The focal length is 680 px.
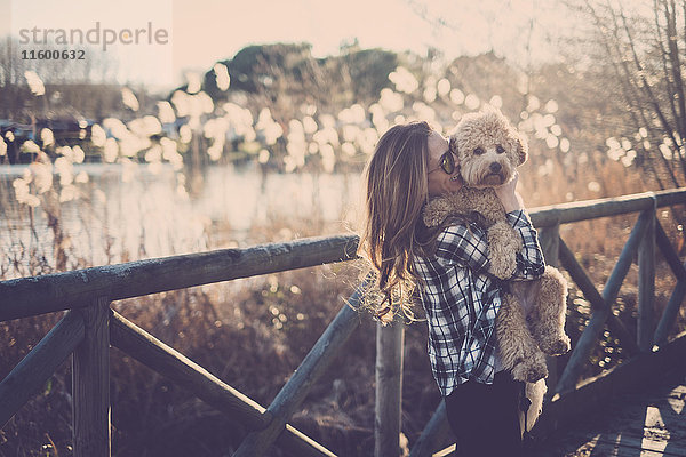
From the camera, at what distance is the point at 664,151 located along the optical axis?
6.30 m

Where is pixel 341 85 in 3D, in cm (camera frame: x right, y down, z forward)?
(-2, -171, 806)

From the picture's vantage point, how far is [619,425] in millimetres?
3303

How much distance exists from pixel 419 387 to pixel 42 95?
133 inches

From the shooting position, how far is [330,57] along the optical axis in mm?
8523

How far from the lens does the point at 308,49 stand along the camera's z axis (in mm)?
8586

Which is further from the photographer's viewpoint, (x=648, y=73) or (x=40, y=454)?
(x=648, y=73)

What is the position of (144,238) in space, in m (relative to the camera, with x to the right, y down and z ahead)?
(-1.38, 0.07, 4.72)

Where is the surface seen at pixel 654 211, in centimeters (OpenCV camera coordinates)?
(184, -10, 399)

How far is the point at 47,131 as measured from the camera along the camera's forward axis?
4.46 meters

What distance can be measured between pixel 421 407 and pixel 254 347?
3.82 ft

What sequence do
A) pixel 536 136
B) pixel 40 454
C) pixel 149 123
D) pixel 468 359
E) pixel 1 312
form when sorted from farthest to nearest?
pixel 536 136 > pixel 149 123 > pixel 40 454 > pixel 468 359 > pixel 1 312

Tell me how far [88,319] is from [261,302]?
346 cm

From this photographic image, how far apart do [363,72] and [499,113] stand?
12.0 meters

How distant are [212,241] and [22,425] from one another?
193cm

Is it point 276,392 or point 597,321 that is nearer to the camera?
point 597,321

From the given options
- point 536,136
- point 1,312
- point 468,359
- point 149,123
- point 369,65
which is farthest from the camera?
point 369,65

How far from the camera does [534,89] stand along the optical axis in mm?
8883

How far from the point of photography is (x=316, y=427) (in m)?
4.10

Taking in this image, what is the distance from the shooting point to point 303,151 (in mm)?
6219

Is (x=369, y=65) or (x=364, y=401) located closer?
(x=364, y=401)

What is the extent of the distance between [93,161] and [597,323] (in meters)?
4.06

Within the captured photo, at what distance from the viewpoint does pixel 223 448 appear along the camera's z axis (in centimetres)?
405
